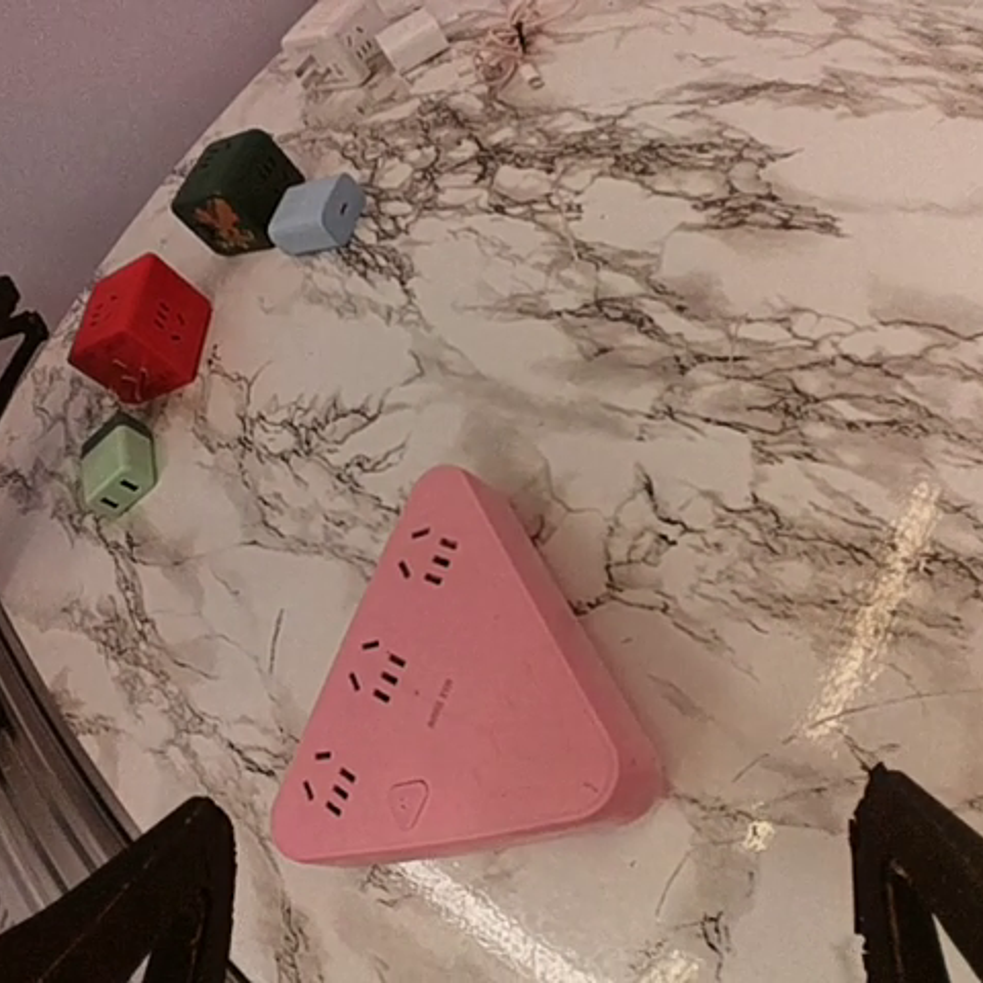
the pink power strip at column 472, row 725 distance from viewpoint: 0.195 meters
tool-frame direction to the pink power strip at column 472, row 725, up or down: down
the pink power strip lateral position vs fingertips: 0.016 meters to the left
